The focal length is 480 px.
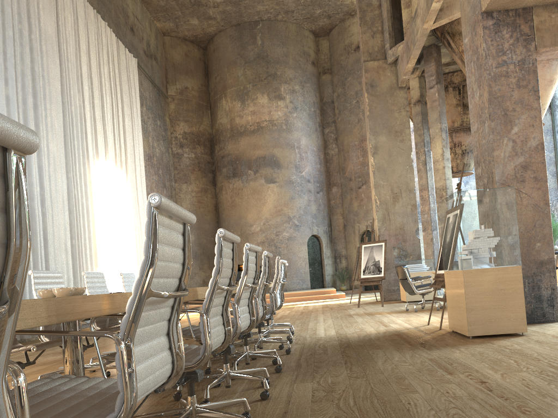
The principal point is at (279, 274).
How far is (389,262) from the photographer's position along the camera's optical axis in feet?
42.0

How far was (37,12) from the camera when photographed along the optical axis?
1038 cm

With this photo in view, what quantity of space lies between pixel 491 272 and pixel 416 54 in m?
7.85

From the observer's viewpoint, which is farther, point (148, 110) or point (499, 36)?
point (148, 110)

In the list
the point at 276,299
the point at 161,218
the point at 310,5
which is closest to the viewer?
the point at 161,218

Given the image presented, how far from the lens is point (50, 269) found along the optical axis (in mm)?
9945

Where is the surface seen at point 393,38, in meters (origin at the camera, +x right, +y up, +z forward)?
(3.08, 6.36, 12.94)

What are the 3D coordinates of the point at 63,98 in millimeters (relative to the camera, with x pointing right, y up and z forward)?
(-5014, 4087, 11141)

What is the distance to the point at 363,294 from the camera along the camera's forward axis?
18.5 m

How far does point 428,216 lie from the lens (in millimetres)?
13679

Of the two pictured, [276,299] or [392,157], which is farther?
[392,157]

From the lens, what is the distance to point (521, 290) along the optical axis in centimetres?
492

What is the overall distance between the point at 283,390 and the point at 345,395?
489 mm

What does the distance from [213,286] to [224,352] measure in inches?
46.3

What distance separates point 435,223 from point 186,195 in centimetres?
1087

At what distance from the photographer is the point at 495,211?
176ft

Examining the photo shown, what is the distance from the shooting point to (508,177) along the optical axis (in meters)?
5.83

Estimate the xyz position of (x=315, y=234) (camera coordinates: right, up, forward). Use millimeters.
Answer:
(1529, 1640, 20204)

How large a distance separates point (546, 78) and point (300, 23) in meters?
13.2

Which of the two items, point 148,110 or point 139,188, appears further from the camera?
point 148,110

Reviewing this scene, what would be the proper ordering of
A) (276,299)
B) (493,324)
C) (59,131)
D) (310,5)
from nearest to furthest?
(493,324), (276,299), (59,131), (310,5)

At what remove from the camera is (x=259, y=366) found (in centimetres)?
439

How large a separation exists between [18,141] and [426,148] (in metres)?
14.2
